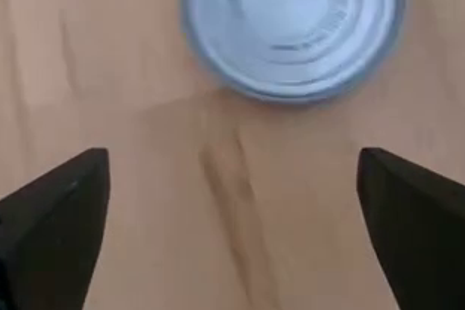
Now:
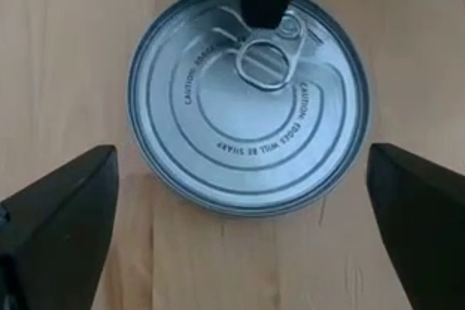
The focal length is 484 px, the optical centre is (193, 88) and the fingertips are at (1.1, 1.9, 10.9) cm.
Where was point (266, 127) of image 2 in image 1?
[313, 21]
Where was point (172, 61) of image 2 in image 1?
out of view
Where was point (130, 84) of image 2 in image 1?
[183, 17]
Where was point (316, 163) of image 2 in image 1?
[367, 40]
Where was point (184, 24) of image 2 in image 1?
out of view
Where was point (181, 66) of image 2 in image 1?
out of view
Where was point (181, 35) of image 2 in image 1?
out of view
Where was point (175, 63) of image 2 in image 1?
out of view
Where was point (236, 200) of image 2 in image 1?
[302, 90]
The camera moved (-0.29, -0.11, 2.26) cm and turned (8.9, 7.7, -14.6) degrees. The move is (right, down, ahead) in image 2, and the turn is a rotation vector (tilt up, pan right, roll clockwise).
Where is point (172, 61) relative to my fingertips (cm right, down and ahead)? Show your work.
Same point in image 1: out of view, so can't triangulate
Depth ≈ 17.4 cm
Right of the camera = (x - centre x) * depth / focal length = (172 - 193) * 17.4 / 484 = -0.8 cm
Down from the camera = (y - centre y) * depth / focal length = (61 - 88) * 17.4 / 484 = -1.0 cm
From the fingertips = (right, down, depth) - fingertips = (-0.8, -1.0, 17.4) - (1.1, 1.9, 10.9) = (-1.9, -2.9, 6.5) cm
If I closed now, would that point be between the fingertips? no
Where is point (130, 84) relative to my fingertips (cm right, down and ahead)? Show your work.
Same point in image 1: (183, 17)
Lens distortion: small
Corrected for the turn = (183, 17) rotated by (-8.9, -7.7, 14.6) degrees = (127, 83)
Shift in x = 127 - 130 = -3 px, too small to triangulate
Depth ≈ 17.1 cm
Right of the camera = (x - centre x) * depth / focal length = (130 - 193) * 17.1 / 484 = -2.2 cm
Down from the camera = (y - centre y) * depth / focal length = (84 - 88) * 17.1 / 484 = -0.1 cm
From the fingertips = (right, down, depth) - fingertips = (-2.2, -0.1, 17.1) - (1.1, 1.9, 10.9) = (-3.3, -2.0, 6.2) cm
If I closed now, would that point be between the fingertips? no
